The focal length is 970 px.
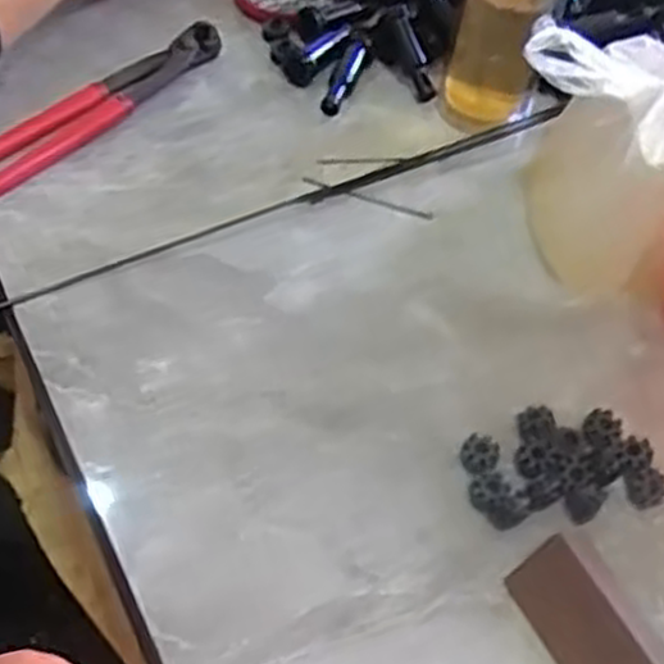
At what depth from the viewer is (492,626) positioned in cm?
44.0

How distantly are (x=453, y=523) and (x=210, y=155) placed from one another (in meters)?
0.292

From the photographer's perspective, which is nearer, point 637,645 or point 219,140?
point 637,645

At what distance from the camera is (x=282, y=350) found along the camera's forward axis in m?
0.531

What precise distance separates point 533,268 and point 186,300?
0.678ft

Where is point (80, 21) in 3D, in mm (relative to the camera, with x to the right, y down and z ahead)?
(-175, -215, 680)

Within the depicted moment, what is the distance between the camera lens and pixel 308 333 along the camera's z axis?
54.0 centimetres

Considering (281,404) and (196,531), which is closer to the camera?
(196,531)

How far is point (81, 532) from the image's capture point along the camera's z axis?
2.056 ft

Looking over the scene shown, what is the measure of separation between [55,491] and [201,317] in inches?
7.62

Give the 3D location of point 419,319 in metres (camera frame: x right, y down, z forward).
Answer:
(0.050, -0.007, 0.550)

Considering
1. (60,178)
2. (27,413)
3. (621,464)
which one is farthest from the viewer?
(27,413)

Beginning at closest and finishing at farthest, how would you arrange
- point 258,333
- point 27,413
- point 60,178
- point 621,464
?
point 621,464 < point 258,333 < point 60,178 < point 27,413

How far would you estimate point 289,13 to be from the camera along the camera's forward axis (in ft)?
2.306

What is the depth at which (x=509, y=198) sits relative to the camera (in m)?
0.614

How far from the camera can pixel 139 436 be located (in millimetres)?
486

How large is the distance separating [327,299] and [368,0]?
27.0 centimetres

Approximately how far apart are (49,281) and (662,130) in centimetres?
33.9

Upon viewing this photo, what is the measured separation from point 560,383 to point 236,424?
17.7 cm

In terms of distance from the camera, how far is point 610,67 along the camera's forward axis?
0.518 metres

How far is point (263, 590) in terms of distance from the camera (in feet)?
1.438

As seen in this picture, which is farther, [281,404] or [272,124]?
[272,124]

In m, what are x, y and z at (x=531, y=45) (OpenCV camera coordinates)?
(0.098, -0.141, 0.484)
